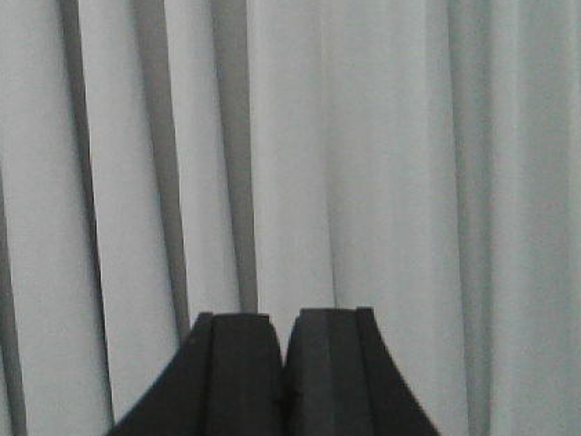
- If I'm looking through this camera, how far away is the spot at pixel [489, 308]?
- 73.2 centimetres.
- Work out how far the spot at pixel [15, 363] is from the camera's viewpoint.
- About 71.9 centimetres from the camera.
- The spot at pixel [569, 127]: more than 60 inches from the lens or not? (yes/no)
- no
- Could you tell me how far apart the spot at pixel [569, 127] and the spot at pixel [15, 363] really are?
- Somewhere around 63.6 centimetres.
